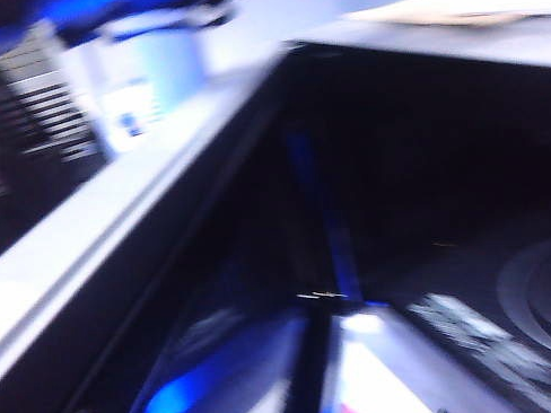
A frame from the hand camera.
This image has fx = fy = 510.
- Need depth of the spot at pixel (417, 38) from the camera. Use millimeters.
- 259 mm.
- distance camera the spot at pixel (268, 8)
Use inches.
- 20.9 in.
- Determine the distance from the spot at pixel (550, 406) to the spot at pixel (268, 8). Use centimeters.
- 43.3 cm.
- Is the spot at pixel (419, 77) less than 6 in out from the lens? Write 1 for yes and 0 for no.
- 0
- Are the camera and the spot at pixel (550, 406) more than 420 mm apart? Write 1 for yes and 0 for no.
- 0
